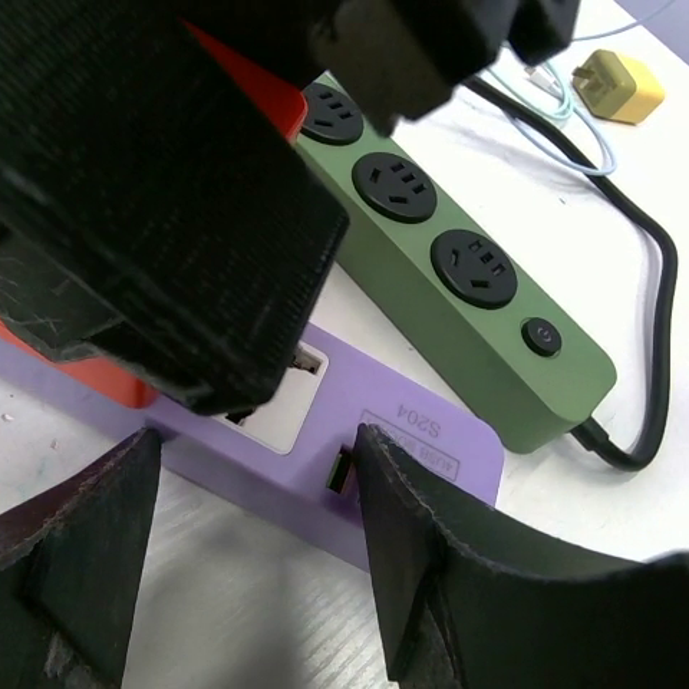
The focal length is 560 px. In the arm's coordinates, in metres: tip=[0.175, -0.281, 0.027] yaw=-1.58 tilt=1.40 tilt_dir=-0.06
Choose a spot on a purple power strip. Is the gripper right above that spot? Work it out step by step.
Purple power strip: at (282, 487)
Spot straight below the gripper: (236, 475)
Error right in the picture ≈ 0.006 m
Error up in the picture ≈ -0.012 m
Picture right, in the arm's axes = (cos(yaw), sin(yaw)) = (cos(-1.58), sin(-1.58)) = (-0.009, -1.000)
Picture up, in the arm's axes = (-sin(yaw), cos(yaw)) = (1.000, -0.009)
Move = error right × picture right + error up × picture up = 0.006 × (-0.009, -1.000) + (-0.012) × (1.000, -0.009) = (-0.012, -0.006) m
Target = tip + move = (0.175, -0.281) + (-0.012, -0.006) = (0.163, -0.287) m
Length of the move = √((-0.012)² + (-0.006)²) = 0.013 m
Lined up (within 0.02 m)? 0.013 < 0.02, so yes
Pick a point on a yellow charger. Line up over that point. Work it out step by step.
Yellow charger: at (619, 89)
Spot straight below the gripper: (236, 475)
Error right in the picture ≈ 0.239 m
Error up in the picture ≈ 0.277 m
Picture right, in the arm's axes = (cos(yaw), sin(yaw)) = (cos(-1.58), sin(-1.58)) = (-0.009, -1.000)
Picture up, in the arm's axes = (-sin(yaw), cos(yaw)) = (1.000, -0.009)
Move = error right × picture right + error up × picture up = 0.239 × (-0.009, -1.000) + 0.277 × (1.000, -0.009) = (0.275, -0.241) m
Target = tip + move = (0.175, -0.281) + (0.275, -0.241) = (0.450, -0.522) m
Length of the move = √(0.275² + (-0.241)²) = 0.366 m
Lined up before moving (within 0.02 m)? 0.366 ≥ 0.02, so no
